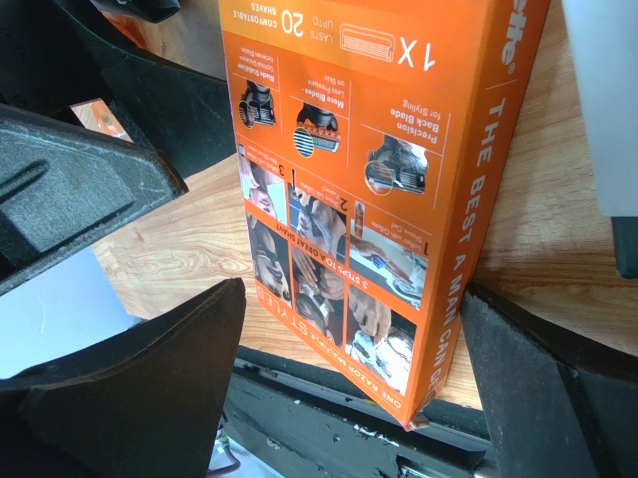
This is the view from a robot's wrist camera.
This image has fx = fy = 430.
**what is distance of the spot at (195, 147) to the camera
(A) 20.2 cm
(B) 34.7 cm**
A

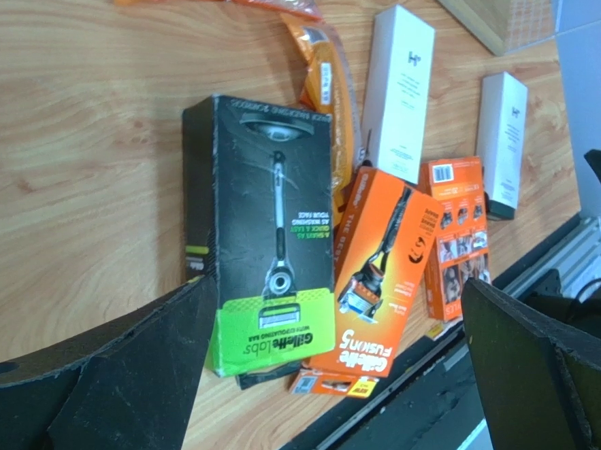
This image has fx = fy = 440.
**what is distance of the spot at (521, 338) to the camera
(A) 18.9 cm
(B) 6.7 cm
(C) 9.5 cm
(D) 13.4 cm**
C

